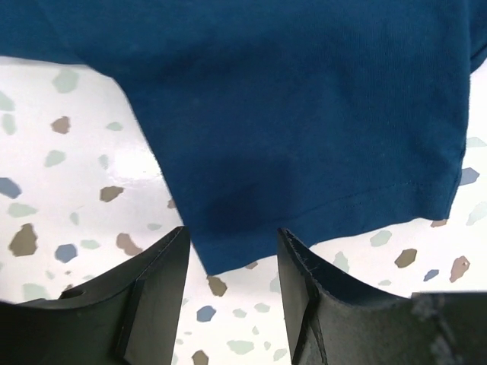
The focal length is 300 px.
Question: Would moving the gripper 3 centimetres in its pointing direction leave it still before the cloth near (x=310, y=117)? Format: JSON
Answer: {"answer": true}

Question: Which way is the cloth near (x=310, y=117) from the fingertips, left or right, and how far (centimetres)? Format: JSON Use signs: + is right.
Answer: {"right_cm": 4.1}

